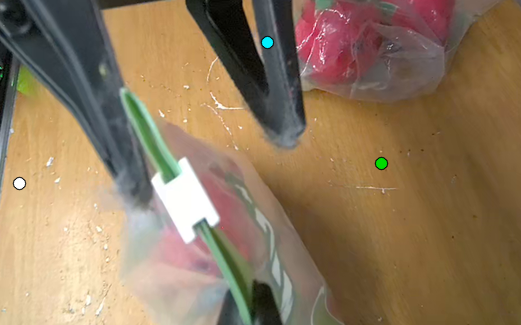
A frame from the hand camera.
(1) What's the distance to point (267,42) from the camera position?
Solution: 11.6 centimetres
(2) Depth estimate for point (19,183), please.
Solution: 41.7 centimetres
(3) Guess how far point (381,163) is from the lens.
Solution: 43.7 centimetres
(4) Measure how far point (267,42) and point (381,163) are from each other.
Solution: 34.9 centimetres
